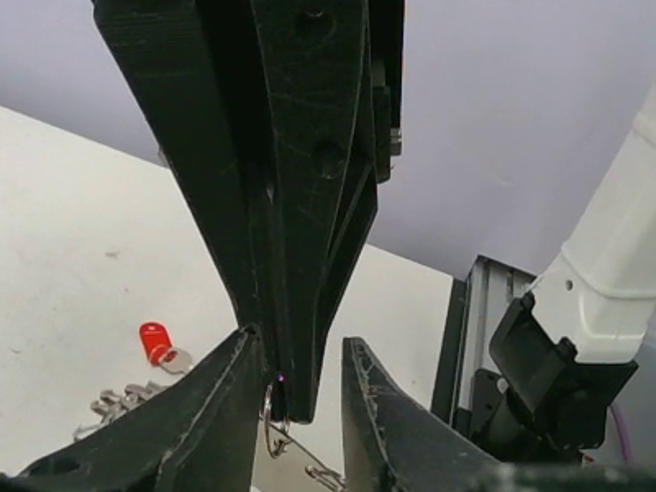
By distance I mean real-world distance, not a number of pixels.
> Checking: how far is pixel <89, 45> from pixel <186, 446>?
0.776 meters
> Tell me the distance from the viewpoint to pixel <602, 81>.
0.639 meters
> Based on this photo, what's the distance between pixel <79, 404> and pixel <602, 81>?
0.556 meters
> What's the camera depth reading for pixel <186, 446>?
0.080 meters
> If you measured from the camera, would pixel <89, 45> or pixel <381, 64> be closer?
Pixel <381, 64>
> Depth of pixel <269, 405> from the viewer?
0.181 meters
